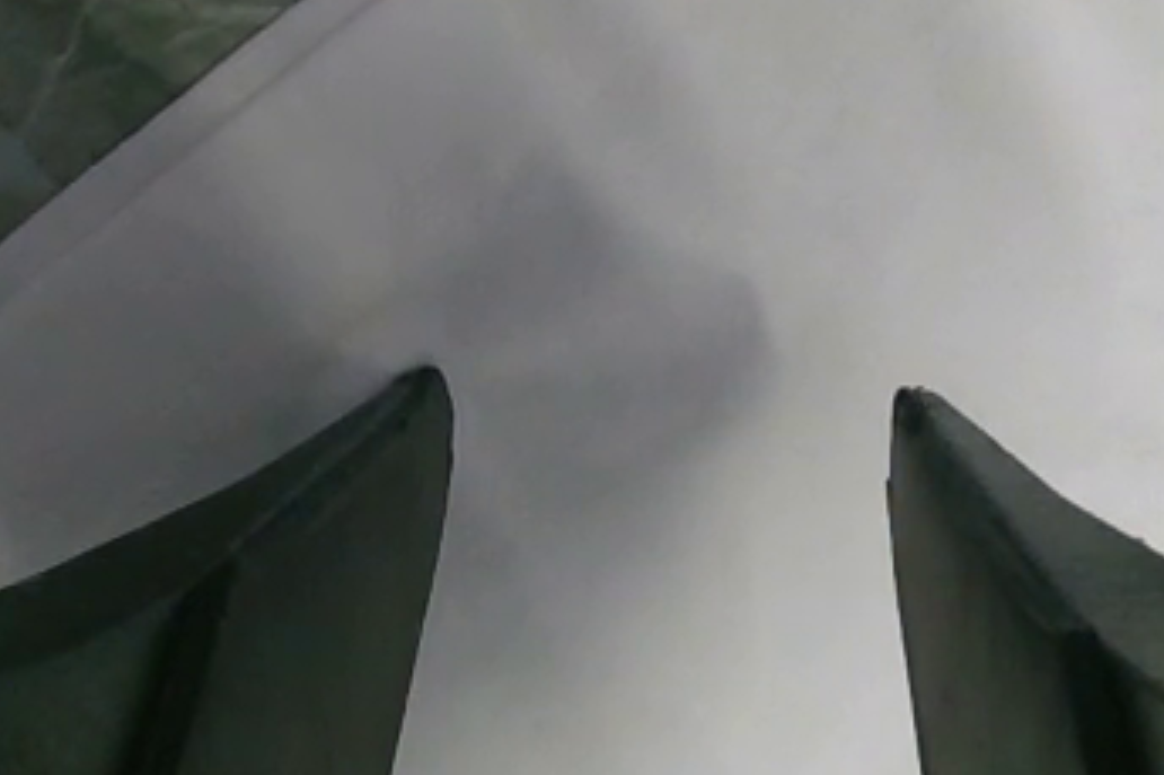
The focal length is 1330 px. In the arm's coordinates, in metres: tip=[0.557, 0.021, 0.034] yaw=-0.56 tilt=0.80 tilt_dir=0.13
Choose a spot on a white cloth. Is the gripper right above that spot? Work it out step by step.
White cloth: at (766, 103)
Where the gripper would land: (573, 352)
Error right in the image ≈ 0.028 m
Error up in the image ≈ 0.026 m
Image right, in the arm's axes = (cos(yaw), sin(yaw)) = (cos(-0.56), sin(-0.56)) = (0.847, -0.531)
Image up, in the arm's axes = (-sin(yaw), cos(yaw)) = (0.531, 0.847)
Move = error right * image right + error up * image up = 0.028 * (0.847, -0.531) + 0.026 * (0.531, 0.847) = (0.038, 0.007) m
Target = tip + move = (0.557, 0.021) + (0.038, 0.007) = (0.595, 0.028) m
Length of the move = sqrt(0.038^2 + 0.007^2) = 0.039 m
Lined up (within 0.02 m)? 0.039 >= 0.02, so no
